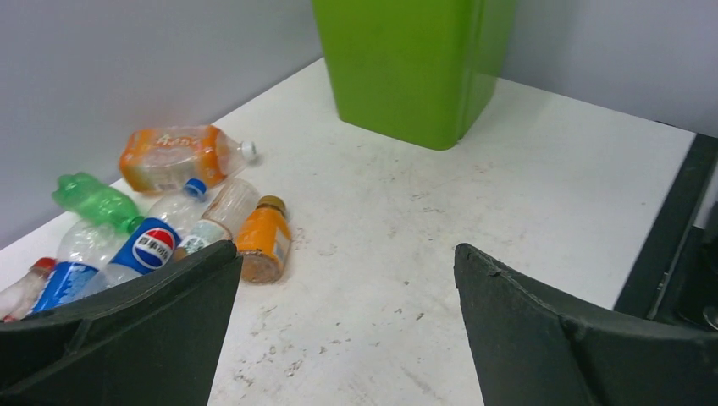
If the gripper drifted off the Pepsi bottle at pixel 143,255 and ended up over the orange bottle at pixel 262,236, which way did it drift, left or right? right
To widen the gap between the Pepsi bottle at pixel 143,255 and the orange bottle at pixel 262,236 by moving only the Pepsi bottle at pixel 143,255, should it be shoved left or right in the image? left
